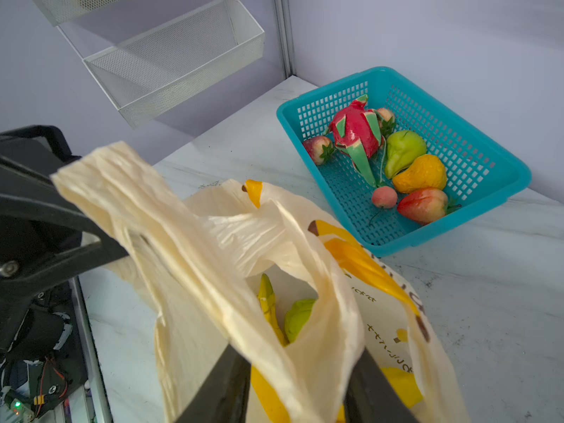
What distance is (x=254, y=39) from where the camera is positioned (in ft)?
1.591

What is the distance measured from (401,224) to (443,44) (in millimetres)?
305

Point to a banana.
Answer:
(268, 304)

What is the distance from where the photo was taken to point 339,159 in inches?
20.05

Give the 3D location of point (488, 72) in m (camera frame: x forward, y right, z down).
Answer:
(0.371, 0.342, -0.215)

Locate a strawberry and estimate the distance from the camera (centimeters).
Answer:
(318, 148), 47.3 centimeters

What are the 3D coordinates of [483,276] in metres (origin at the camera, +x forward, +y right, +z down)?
(0.343, 0.301, 0.091)

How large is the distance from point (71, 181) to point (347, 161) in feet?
1.584

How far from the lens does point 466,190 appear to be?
384 millimetres

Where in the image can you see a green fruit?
[298,318]

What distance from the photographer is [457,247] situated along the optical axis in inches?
14.65

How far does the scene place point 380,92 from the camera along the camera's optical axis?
0.506 m

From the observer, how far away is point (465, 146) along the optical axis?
0.369 metres

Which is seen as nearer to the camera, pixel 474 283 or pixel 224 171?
pixel 474 283

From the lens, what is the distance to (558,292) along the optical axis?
31.6 centimetres

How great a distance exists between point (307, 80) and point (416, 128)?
0.415 meters

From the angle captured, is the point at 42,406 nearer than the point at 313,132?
Yes

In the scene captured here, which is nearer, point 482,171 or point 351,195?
point 482,171

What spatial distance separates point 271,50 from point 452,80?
494 mm

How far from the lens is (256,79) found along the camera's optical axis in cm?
71.5
